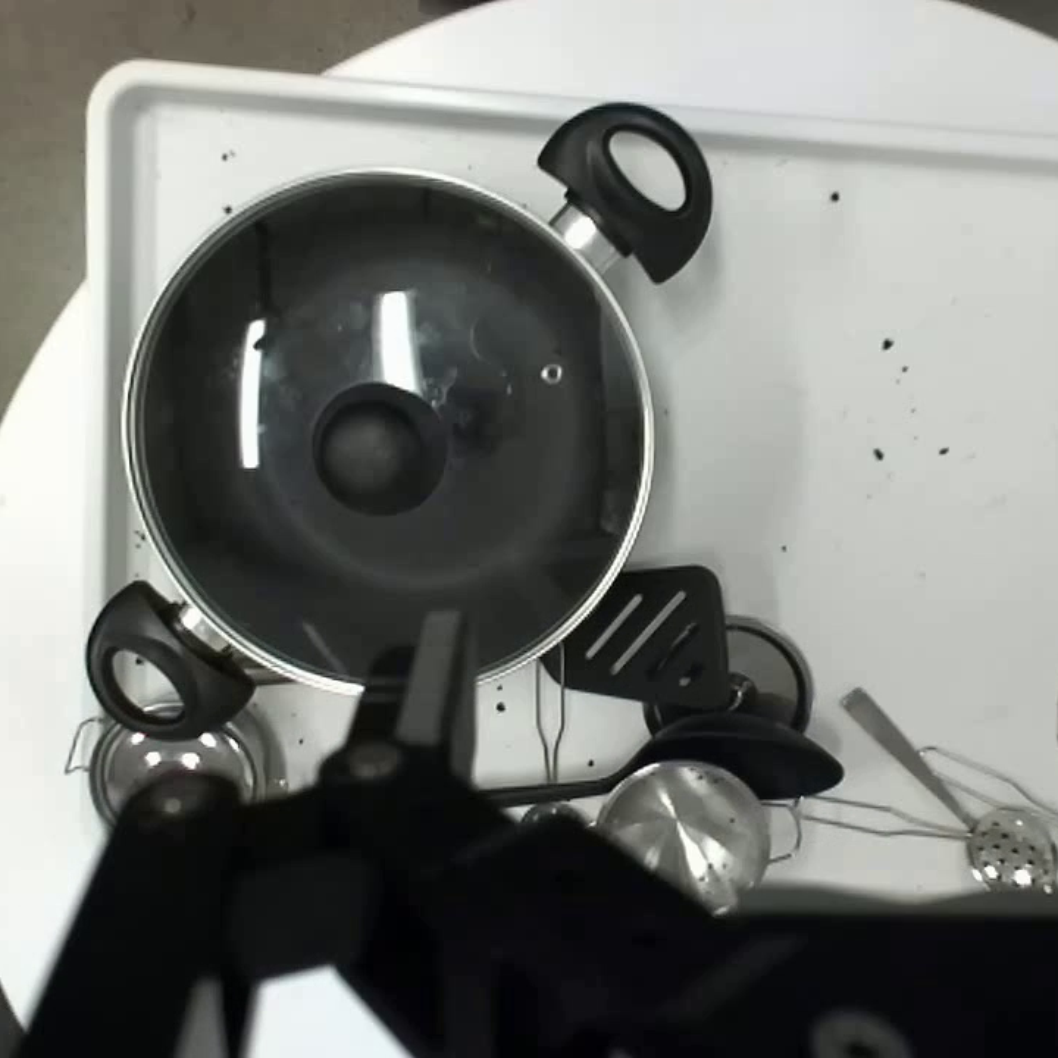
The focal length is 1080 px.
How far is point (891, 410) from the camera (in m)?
0.58
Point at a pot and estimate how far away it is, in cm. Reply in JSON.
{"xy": [691, 207], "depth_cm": 46.7}
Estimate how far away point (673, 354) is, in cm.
58.2
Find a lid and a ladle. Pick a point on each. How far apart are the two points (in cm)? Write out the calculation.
Lid: pixel (501, 542), depth: about 56.6 cm
Ladle: pixel (747, 751), depth: about 58.4 cm
Difference across the image: about 17.4 cm
Depth difference = 58.4 - 56.6 = 1.8 cm
Straight-line distance = sqrt(difference across the image^2 + depth difference^2) = sqrt(17.4^2 + 1.8^2) = 17.5 cm
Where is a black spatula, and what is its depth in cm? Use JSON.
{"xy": [651, 641], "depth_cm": 57.0}
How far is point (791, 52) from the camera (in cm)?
56.5
